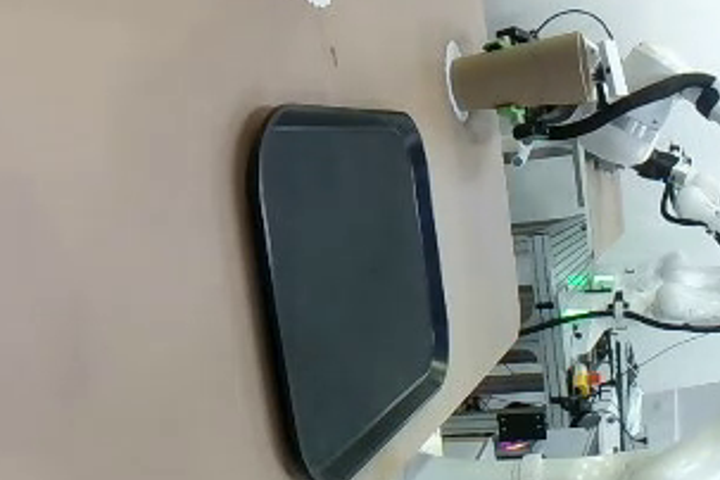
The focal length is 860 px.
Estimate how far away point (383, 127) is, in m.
0.74
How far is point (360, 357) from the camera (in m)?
0.66
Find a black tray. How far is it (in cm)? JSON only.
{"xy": [350, 274], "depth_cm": 65.9}
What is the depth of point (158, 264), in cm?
42.5
